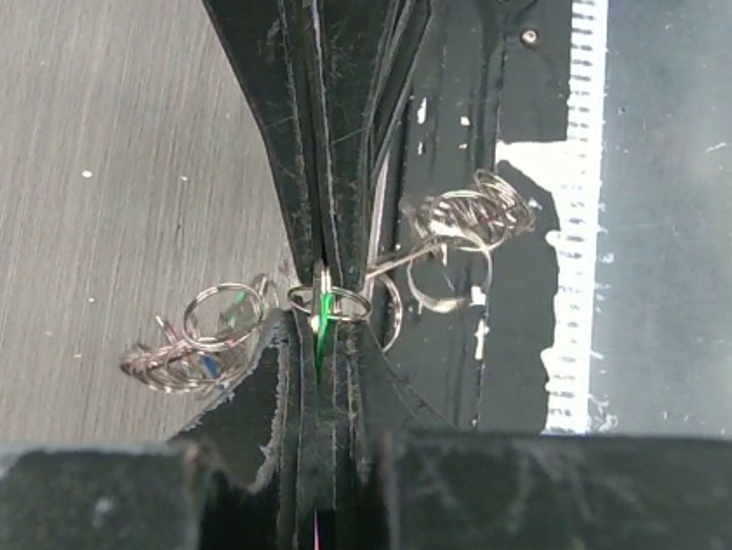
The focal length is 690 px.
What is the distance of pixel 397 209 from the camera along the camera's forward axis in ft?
1.435

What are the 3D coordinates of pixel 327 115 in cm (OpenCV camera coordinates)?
(-0.8, -3.1, 13.1)

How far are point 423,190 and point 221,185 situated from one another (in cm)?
12.9

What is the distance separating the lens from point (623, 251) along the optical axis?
44.2 centimetres

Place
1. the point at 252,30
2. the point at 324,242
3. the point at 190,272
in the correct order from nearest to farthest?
the point at 252,30
the point at 324,242
the point at 190,272

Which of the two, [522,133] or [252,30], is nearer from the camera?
[252,30]

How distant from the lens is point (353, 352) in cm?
11.3

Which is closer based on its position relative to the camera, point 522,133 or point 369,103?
point 369,103

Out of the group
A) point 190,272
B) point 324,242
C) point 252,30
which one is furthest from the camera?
point 190,272

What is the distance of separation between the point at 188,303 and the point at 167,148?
0.330 ft

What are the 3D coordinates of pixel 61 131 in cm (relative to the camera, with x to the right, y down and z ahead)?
(-19.6, -9.3, 42.7)

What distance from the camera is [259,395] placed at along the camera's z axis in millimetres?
93

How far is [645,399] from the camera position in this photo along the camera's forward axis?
43.2 centimetres

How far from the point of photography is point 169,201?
42.7cm

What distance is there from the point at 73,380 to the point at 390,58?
341 mm

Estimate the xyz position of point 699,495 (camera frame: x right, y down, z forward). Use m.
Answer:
(0.016, 0.010, 0.034)

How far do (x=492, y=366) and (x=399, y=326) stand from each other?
0.206 ft

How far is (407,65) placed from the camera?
172 mm

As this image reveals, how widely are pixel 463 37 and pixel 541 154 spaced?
9.4 cm

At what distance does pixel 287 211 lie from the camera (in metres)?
0.146

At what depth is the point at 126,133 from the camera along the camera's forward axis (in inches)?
16.92

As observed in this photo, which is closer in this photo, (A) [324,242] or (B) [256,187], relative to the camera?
(A) [324,242]

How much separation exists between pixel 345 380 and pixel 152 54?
1.305 feet
